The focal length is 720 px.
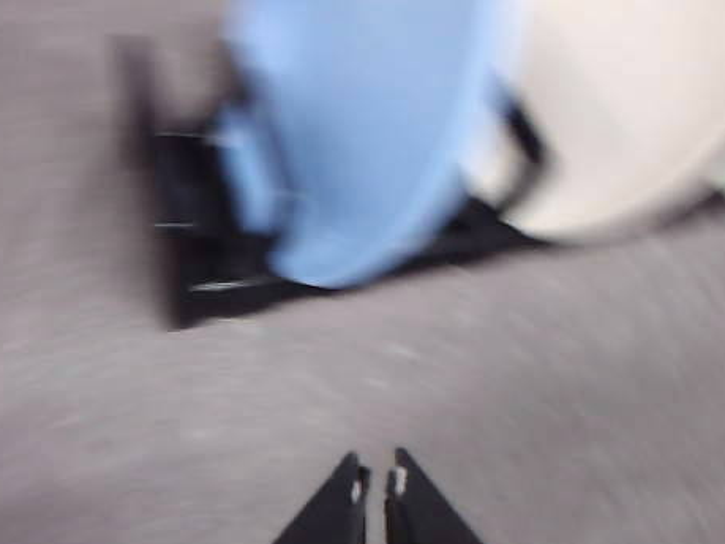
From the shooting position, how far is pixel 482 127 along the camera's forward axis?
25.6 centimetres

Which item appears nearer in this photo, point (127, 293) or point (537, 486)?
point (537, 486)

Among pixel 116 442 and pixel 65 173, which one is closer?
pixel 116 442

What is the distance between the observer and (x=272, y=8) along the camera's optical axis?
15.37 inches

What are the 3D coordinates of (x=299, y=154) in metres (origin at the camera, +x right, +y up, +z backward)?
(-0.034, 0.063, -0.389)

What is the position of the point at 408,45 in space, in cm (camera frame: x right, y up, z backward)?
(2.0, 9.9, -32.0)

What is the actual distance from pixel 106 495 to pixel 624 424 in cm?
24.9

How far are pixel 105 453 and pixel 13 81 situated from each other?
0.803 ft

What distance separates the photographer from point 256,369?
34.9 cm

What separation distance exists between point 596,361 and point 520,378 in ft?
0.152

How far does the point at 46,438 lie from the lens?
1.023 feet

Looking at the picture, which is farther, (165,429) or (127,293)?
(127,293)

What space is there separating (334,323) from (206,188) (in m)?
0.100

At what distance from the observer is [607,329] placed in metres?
0.396

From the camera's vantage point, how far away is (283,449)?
1.071 feet

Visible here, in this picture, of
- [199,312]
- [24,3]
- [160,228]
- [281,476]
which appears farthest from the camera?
[24,3]

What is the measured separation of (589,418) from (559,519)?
0.190ft

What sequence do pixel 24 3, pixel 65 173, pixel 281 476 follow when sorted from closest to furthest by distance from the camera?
pixel 281 476, pixel 65 173, pixel 24 3

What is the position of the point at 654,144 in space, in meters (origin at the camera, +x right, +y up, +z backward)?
(0.147, 0.064, -0.363)

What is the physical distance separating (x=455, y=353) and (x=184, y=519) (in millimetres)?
155

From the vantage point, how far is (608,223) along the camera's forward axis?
360 millimetres

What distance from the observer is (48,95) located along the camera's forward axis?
1.419ft

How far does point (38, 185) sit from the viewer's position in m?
0.392
